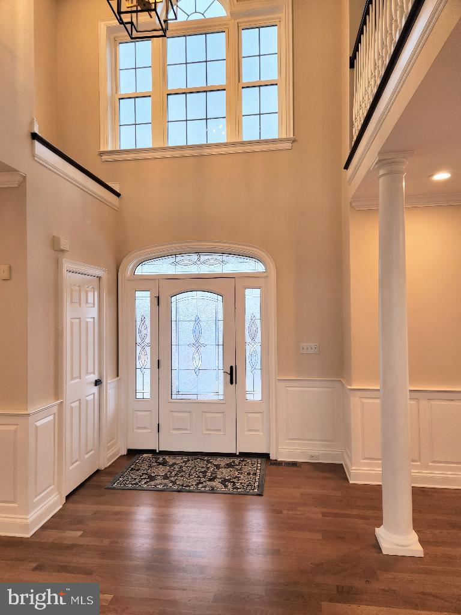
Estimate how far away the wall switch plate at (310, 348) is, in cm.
455.3
